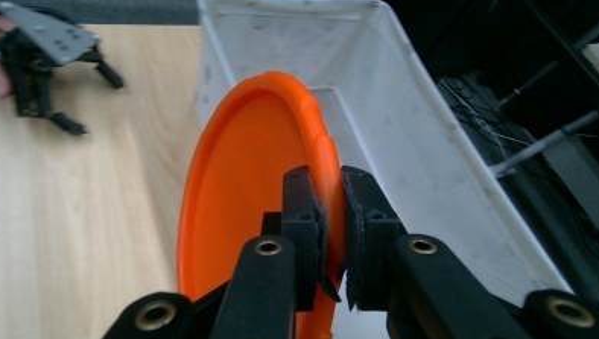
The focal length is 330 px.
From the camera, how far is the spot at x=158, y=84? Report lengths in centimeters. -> about 51.2 cm
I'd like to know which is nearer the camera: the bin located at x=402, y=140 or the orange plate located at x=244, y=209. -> the orange plate
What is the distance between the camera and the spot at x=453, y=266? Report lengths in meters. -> about 0.064 m
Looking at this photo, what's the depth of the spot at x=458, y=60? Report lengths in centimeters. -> about 186.0 cm
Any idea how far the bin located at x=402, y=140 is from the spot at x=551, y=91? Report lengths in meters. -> about 1.917 m
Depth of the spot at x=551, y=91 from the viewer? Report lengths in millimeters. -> about 1883 mm
